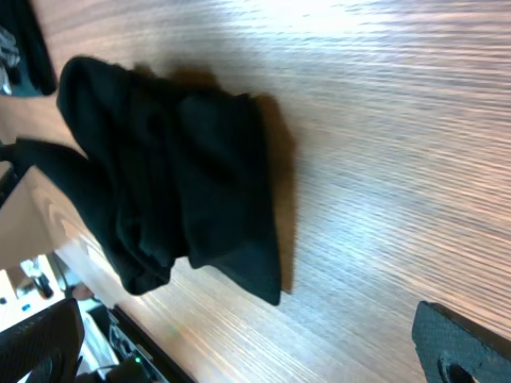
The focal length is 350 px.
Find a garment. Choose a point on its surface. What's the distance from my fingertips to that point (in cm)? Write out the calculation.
Where the fingertips would meet: at (254, 317), depth ≈ 9.5 cm
Garment: at (167, 186), depth ≈ 23.0 cm
Forward = object depth - fingertip depth = 23.0 - 9.5 = 13.5 cm
Right of the fingertips ≈ -5.8 cm
Down from the fingertips ≈ -3.7 cm
Total distance = √(forward² + right² + down²) = √(13.5² + (-5.8)² + (-3.7)²) = 15.2 cm
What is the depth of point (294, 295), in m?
0.266
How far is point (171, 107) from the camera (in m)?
0.221
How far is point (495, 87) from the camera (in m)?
0.130
